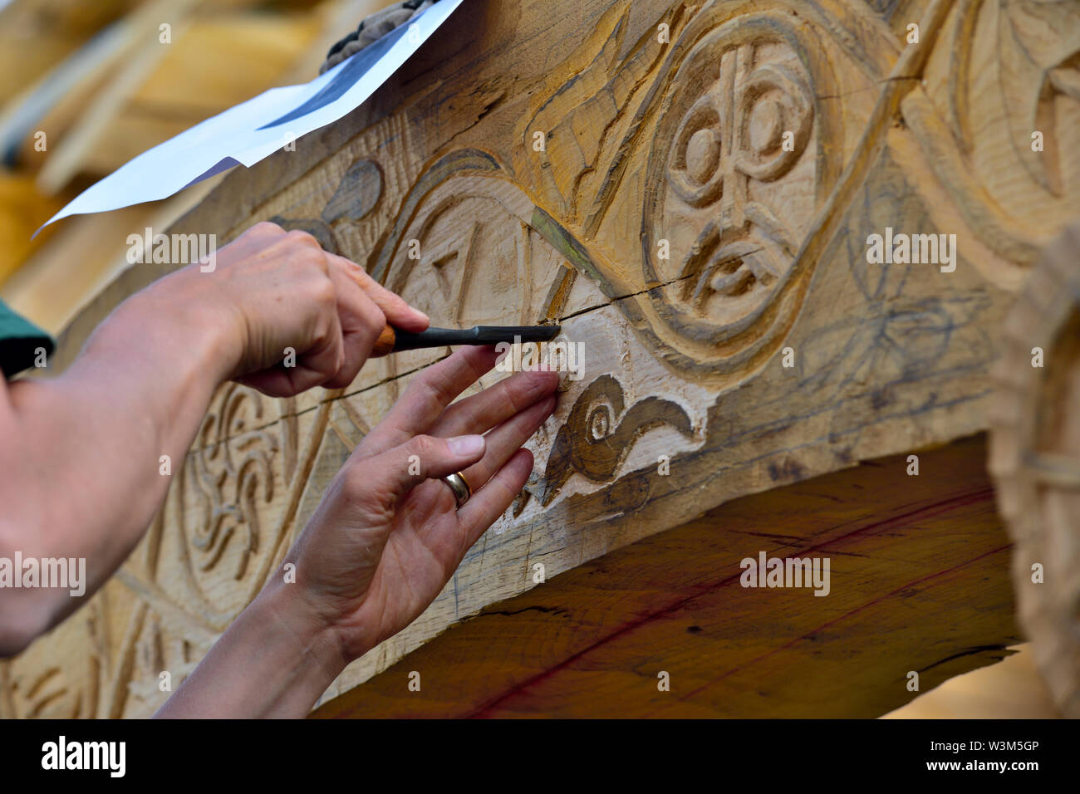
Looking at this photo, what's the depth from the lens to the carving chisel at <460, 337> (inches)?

42.8in

